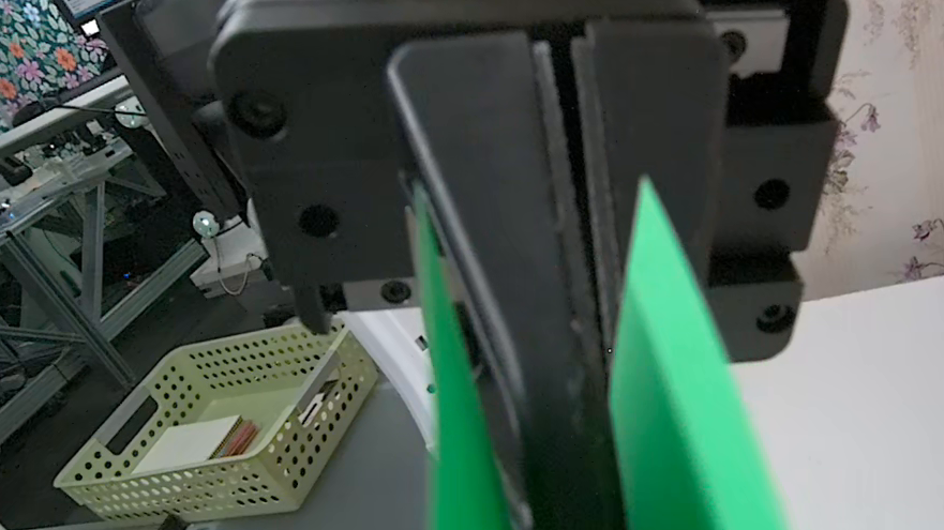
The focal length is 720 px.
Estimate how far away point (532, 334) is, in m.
0.07
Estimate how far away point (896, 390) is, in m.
0.56
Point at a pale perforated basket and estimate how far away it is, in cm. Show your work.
Location: (257, 389)
Endpoints: (86, 442), (359, 409)
Size in pixels = √((359 - 86)² + (442 - 409)²) = 275 px
Real size ≈ 32.0 cm
Distance from the camera = focal length · real size / size in pixels = 720 · 32.0 / 275 = 83.8 cm
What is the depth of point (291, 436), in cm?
72.0
